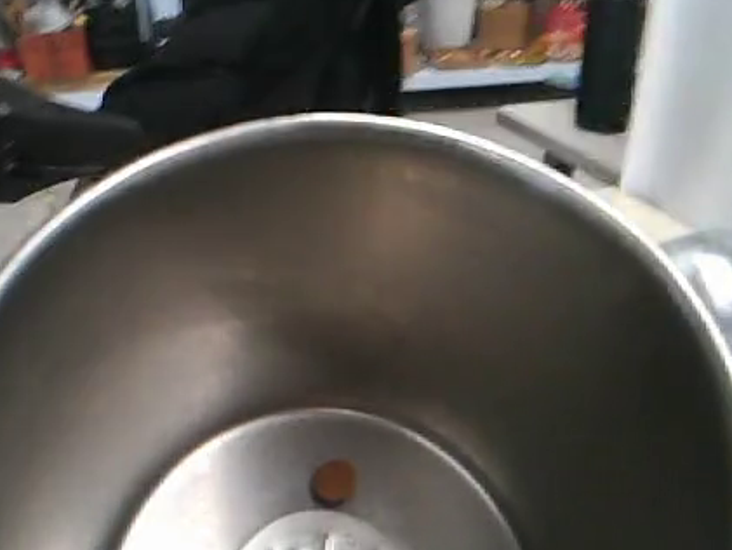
1. How far does the camera sit from pixel (51, 23)?
102.5 inches.
2. If I'm looking through this camera, how far away is pixel (705, 214)?
Looks like 33.3 inches.
3. From the camera, how far is pixel (218, 68)?
Close to 37.0 inches.
4. Report the point-to-point distance between pixel (477, 37) and pixel (218, 68).
About 69.9 inches, straight-line.
5. Ranking pixel (4, 108) and pixel (725, 4) by distance from the camera, which comes out farther?
Probably pixel (725, 4).
6. How much more depth does pixel (477, 37) have than pixel (712, 7)?
Roughly 70.9 inches.
7. Pixel (4, 108) from pixel (712, 7), distance?
About 24.9 inches apart.
8. how far is it pixel (725, 4) to pixel (51, 23)
Looks like 91.2 inches.
